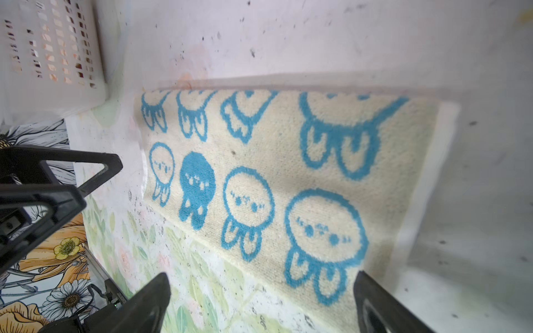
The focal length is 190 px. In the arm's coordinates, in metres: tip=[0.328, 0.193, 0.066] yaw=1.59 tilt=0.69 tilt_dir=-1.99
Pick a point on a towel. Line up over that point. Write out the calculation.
Towel: pixel (282, 175)
Where the gripper would land: (294, 247)
Error right in the image ≈ -0.009 m
Error up in the image ≈ 0.045 m
Image right, in the arm's axes = (cos(yaw), sin(yaw)) = (cos(1.59), sin(1.59)) = (-0.019, 1.000)
Image up, in the arm's axes = (-sin(yaw), cos(yaw)) = (-1.000, -0.019)
Move = error right × image right + error up × image up = -0.009 × (-0.019, 1.000) + 0.045 × (-1.000, -0.019) = (-0.045, -0.010) m
New position = tip + move = (0.328, 0.193) + (-0.045, -0.010) = (0.283, 0.183) m
Length of the move = √((-0.045)² + (-0.010)²) = 0.046 m
Lined up already (within 0.02 m)? 0.046 ≥ 0.02, so no
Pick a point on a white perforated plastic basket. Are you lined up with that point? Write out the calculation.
White perforated plastic basket: pixel (50, 64)
Where the gripper would land: (294, 247)
Error right in the image ≈ -0.306 m
Error up in the image ≈ 0.153 m
Image right, in the arm's axes = (cos(yaw), sin(yaw)) = (cos(1.59), sin(1.59)) = (-0.019, 1.000)
Image up, in the arm's axes = (-sin(yaw), cos(yaw)) = (-1.000, -0.019)
Move = error right × image right + error up × image up = -0.306 × (-0.019, 1.000) + 0.153 × (-1.000, -0.019) = (-0.147, -0.309) m
New position = tip + move = (0.328, 0.193) + (-0.147, -0.309) = (0.181, -0.116) m
Length of the move = √((-0.147)² + (-0.309)²) = 0.342 m
Lined up (within 0.02 m)? 0.342 ≥ 0.02, so no
